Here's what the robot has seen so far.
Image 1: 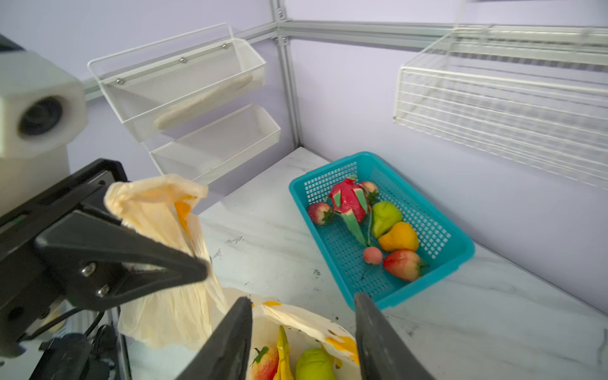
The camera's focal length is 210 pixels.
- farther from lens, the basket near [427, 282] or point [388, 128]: Point [388, 128]
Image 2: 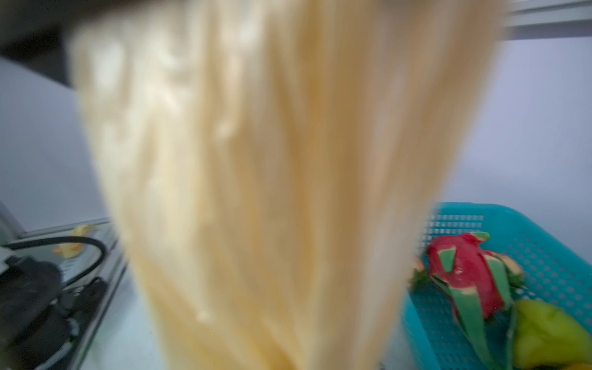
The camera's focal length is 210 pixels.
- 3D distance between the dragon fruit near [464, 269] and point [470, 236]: 66 millimetres
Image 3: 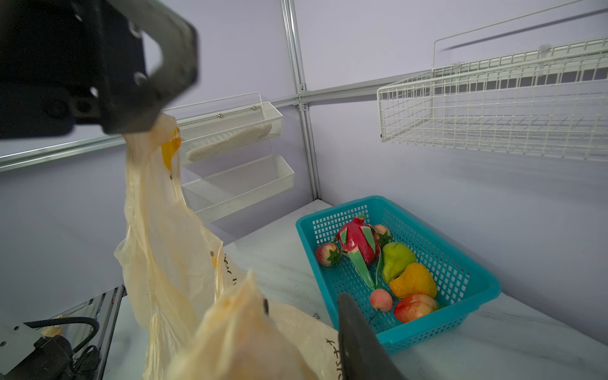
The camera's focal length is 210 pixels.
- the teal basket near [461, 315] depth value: 294 millimetres
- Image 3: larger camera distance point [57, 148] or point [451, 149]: Point [57, 148]
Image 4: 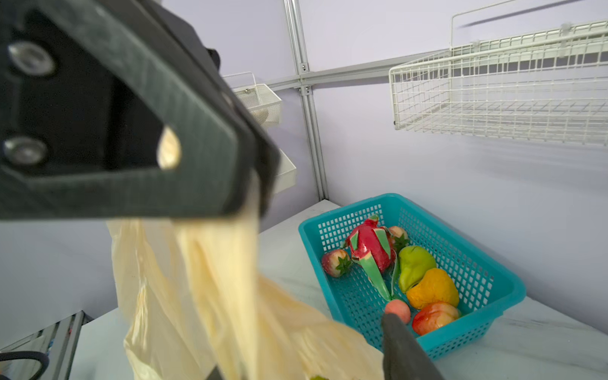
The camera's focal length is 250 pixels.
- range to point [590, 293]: 363 millimetres
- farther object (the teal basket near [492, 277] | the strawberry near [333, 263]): The strawberry
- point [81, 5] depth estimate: 53 millimetres
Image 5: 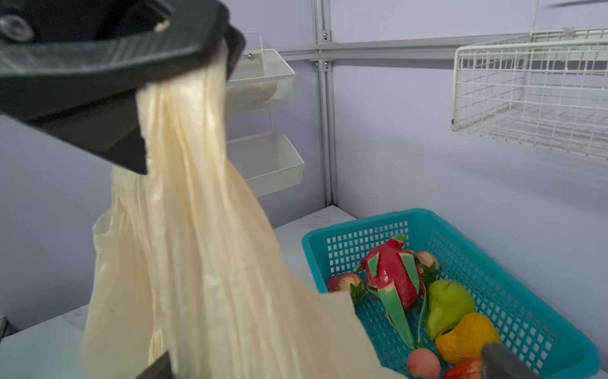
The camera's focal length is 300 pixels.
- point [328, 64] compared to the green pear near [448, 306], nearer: The green pear near [448, 306]
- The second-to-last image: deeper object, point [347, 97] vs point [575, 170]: Point [347, 97]
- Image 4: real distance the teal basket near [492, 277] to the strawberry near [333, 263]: 282 millimetres
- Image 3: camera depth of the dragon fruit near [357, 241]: 502 millimetres
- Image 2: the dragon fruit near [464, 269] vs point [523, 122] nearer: The dragon fruit near [464, 269]
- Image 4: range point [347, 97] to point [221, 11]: 381 millimetres
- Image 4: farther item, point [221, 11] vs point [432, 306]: Point [221, 11]
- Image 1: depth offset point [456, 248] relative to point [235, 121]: -249 millimetres
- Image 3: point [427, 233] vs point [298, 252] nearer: Point [427, 233]
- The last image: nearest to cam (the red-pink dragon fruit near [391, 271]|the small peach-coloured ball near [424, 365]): The small peach-coloured ball
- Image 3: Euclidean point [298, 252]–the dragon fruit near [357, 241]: 202 millimetres
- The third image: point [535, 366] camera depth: 312 millimetres
